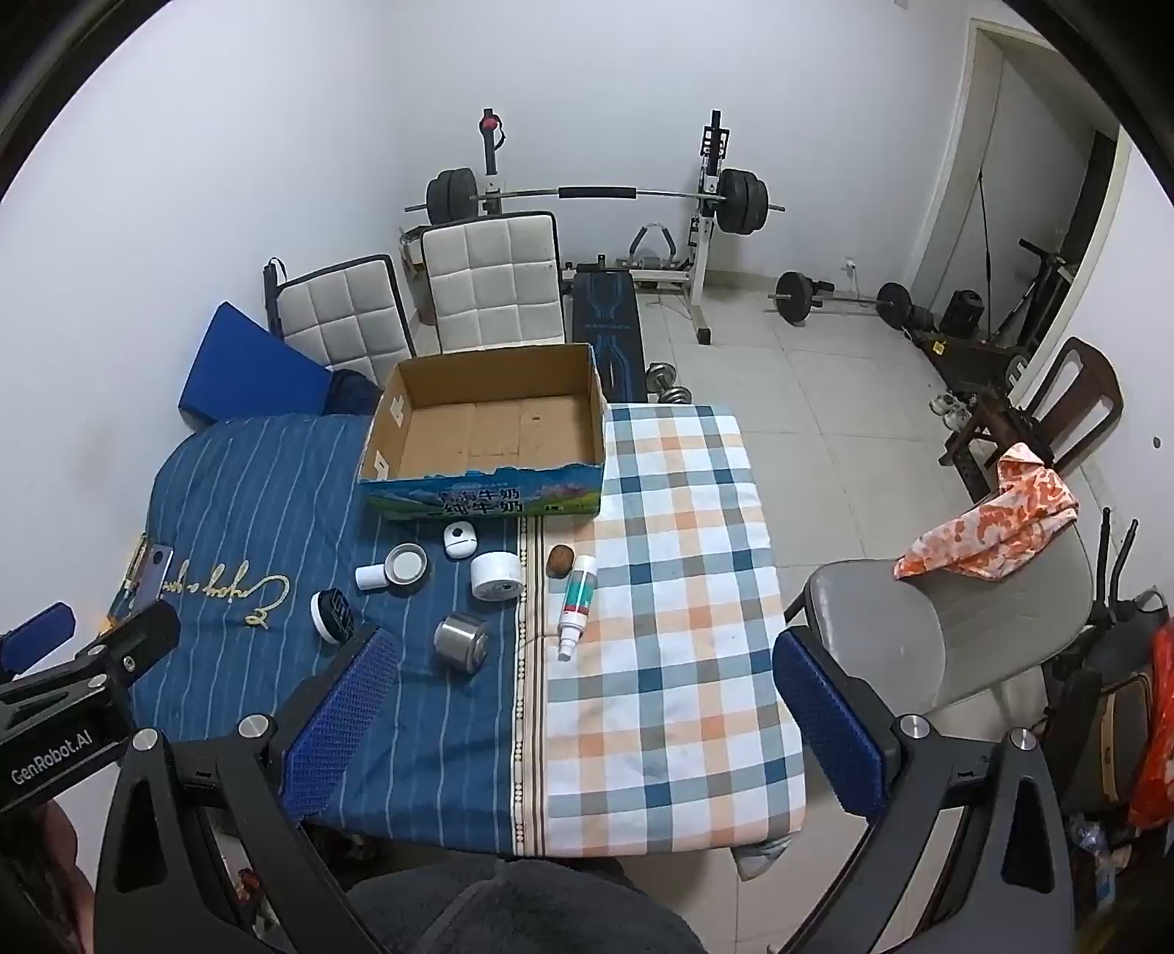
line length the steel cup at column 461, row 641 to the barbell rack at column 599, row 192: 193.8cm.
line length the white lid at column 407, row 565 to the empty cardboard box at column 487, row 433: 26.8cm.
line length the white tape roll at column 497, row 574 to the small white cylinder at column 373, row 576: 19.4cm.
line length the grey chair at column 940, row 632 to the black-and-white jar at column 331, row 616: 124.4cm.
depth at the barbell rack at column 599, row 192: 166.9cm.
sensor-to-white spray bottle at column 575, row 601 distance: 56.8cm.
